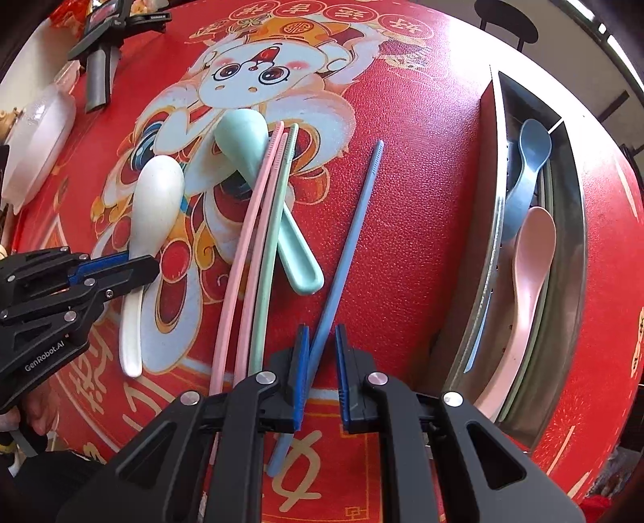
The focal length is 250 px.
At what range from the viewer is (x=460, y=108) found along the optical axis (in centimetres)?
15.5

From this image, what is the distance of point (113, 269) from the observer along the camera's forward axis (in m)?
0.104

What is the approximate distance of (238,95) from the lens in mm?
163

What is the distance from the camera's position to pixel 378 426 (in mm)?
67

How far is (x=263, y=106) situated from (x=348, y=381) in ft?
0.624

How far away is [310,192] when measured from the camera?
5.71 inches

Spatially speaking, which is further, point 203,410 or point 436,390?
point 436,390

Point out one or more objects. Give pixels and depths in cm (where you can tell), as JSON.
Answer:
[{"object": "tray", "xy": [572, 249]}, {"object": "pink spoon", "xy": [531, 257], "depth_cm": 11.9}, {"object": "blue chopstick", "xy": [346, 249], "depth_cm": 13.6}, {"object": "blue spoon", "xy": [527, 161]}]

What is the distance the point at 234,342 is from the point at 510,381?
16.7 cm

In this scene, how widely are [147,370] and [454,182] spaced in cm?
24.8

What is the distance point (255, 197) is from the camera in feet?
0.428

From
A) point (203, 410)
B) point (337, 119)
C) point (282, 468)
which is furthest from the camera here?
point (337, 119)

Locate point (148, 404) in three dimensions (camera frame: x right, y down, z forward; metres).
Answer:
(-0.123, 0.098, 0.126)

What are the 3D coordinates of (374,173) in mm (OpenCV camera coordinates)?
(34, -59, 144)

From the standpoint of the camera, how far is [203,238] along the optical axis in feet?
0.470

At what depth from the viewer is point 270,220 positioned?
0.130 meters

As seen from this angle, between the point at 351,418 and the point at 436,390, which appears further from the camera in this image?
the point at 436,390

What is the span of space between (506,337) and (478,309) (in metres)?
0.070
